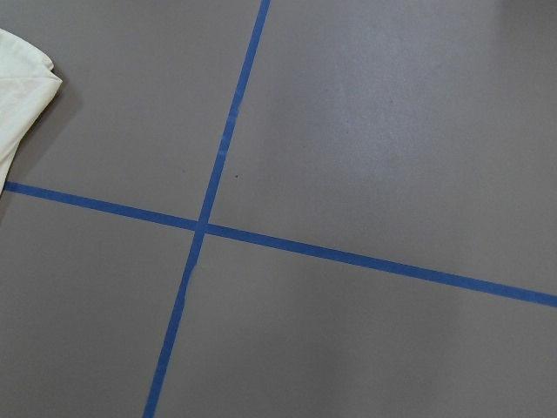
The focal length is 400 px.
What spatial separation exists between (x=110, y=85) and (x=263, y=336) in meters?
0.311

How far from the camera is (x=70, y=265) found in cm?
39.1

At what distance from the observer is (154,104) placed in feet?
1.404

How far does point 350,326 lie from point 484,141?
22.0 cm

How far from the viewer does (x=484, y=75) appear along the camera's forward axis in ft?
1.339

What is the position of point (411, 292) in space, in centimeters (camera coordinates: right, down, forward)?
(11.8, 7.6, 36.1)

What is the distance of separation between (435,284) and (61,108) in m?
0.423

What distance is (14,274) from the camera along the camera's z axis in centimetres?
39.3

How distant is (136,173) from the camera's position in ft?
1.343

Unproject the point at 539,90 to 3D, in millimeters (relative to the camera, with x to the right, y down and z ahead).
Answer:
(259, -117, 400)

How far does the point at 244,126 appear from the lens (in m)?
0.413

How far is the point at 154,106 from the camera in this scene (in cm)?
42.7

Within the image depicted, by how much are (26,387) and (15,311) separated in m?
0.071

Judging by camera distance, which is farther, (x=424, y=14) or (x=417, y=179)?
(x=424, y=14)

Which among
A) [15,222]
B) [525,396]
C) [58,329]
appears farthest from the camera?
[15,222]

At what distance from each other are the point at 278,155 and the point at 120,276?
192 mm

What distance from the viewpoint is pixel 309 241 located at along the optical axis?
14.93 inches

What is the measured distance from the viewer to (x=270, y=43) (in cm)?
43.6

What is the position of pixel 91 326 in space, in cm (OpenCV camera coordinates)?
(-17.5, 11.0, 37.5)

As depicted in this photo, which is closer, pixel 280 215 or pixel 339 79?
pixel 280 215

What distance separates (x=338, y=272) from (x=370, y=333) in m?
0.060

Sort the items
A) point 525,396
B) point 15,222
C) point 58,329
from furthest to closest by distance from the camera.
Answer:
point 15,222
point 58,329
point 525,396

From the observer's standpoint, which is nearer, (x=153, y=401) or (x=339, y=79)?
(x=153, y=401)
